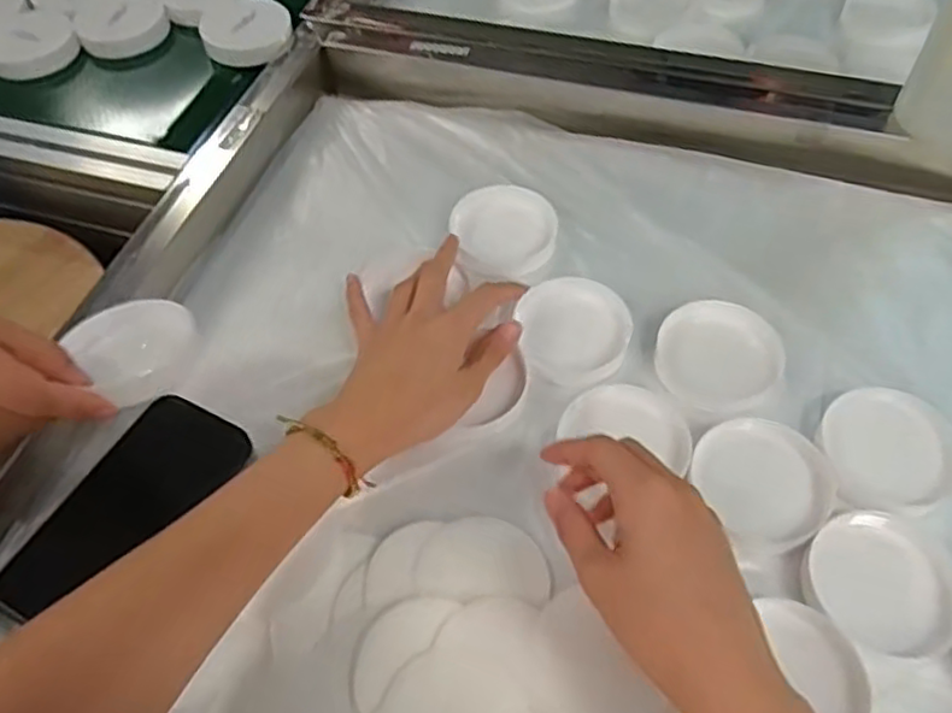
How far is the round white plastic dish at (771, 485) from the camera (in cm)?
43.8
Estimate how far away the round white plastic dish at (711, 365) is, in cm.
48.8
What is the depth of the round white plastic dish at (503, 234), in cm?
55.3
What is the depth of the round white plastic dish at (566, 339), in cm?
50.4
